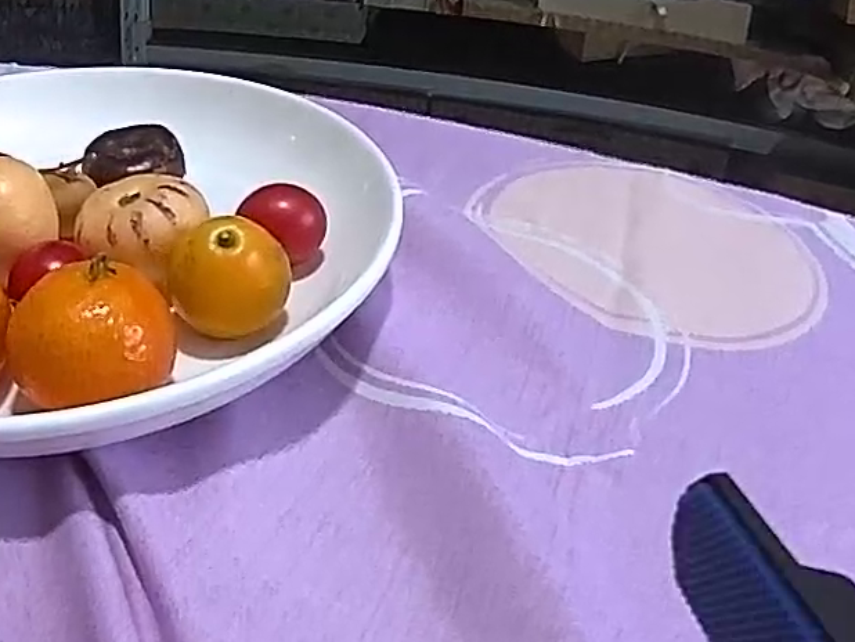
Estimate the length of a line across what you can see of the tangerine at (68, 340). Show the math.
True size: about 4.5 cm
Edges: (9, 361), (166, 306)
Apparent size = sqrt((166 - 9)^2 + (361 - 306)^2) = 166 px
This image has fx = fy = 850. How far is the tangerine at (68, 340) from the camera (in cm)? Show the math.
Distance from the camera = focal length * true size / apparent size = 850 * 4.5 / 166 = 23.0 cm
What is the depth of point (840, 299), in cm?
31.9
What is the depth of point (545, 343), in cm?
28.5
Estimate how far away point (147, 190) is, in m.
0.282
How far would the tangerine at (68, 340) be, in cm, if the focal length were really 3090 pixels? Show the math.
Distance from the camera = focal length * true size / apparent size = 3090 * 4.5 / 166 = 83.8 cm
